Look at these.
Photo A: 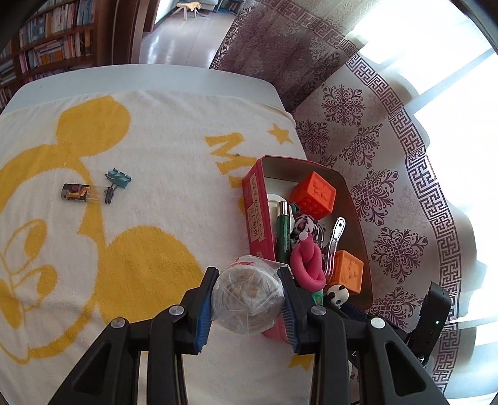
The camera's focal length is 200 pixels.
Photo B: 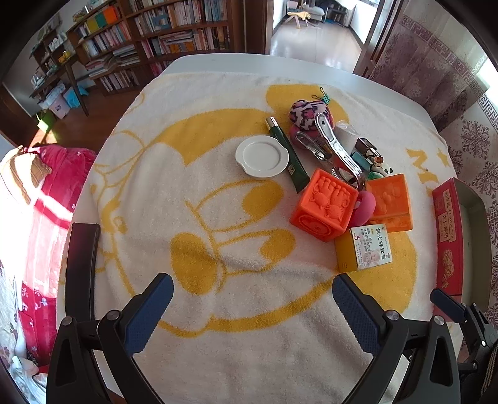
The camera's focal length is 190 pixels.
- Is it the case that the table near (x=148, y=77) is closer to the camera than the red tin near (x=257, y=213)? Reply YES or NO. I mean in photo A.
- NO
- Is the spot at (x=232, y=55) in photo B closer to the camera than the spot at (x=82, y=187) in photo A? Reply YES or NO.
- NO
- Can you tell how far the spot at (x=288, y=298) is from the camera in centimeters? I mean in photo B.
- 19.5 centimeters
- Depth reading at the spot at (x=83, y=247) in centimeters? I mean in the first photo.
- 17.8 centimeters
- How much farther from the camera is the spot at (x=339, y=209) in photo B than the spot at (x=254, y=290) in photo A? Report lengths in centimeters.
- 8.4 centimeters
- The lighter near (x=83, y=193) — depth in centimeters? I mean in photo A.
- 19.4 centimeters
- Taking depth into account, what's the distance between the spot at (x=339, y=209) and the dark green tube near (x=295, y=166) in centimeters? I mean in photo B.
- 8.3 centimeters
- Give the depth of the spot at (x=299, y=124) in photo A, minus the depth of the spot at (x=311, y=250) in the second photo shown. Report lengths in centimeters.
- 36.6 centimeters
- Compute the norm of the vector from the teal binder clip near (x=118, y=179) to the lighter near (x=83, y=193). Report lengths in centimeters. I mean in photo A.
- 5.5 centimeters
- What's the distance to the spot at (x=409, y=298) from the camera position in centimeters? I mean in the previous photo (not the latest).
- 24.2 centimeters
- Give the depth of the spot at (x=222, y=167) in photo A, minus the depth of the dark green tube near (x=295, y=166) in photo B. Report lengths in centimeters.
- 7.8 centimeters
